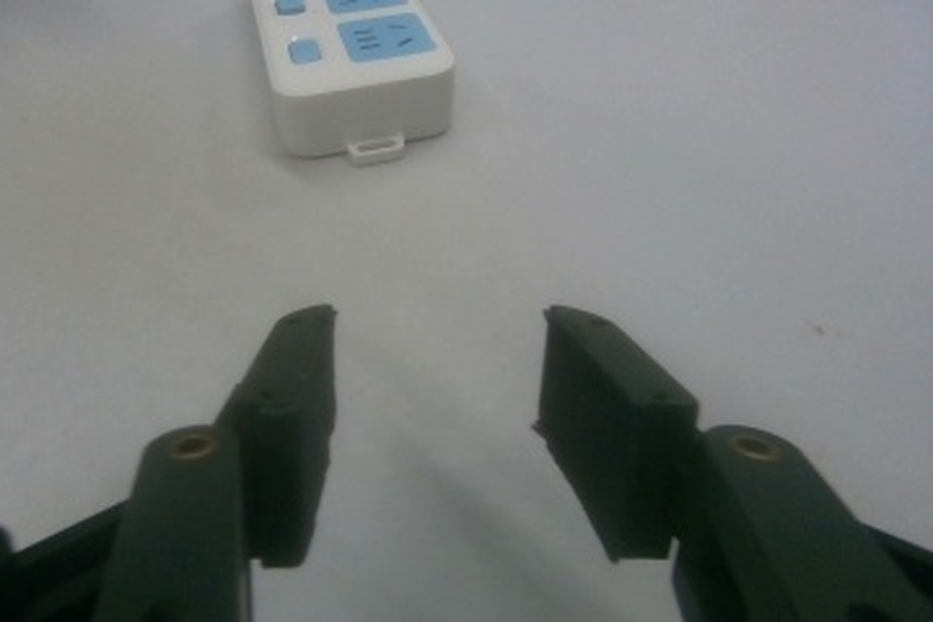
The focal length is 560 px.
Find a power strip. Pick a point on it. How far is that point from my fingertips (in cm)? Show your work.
Where the fingertips would meet: pixel (434, 354), depth ~ 11.2 cm
Power strip: pixel (358, 58), depth ~ 21.4 cm
Ahead = object depth - fingertip depth = 21.4 - 11.2 = 10.2 cm
Right of the fingertips ~ -2.0 cm
Down from the fingertips ~ -10.5 cm
Straight-line distance = sqrt(ahead**2 + right**2 + down**2) = sqrt(10.2**2 + (-2.0)**2 + (-10.5)**2) = 14.8 cm
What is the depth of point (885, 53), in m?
0.26
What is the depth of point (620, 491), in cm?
7.4
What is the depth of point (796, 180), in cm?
20.6
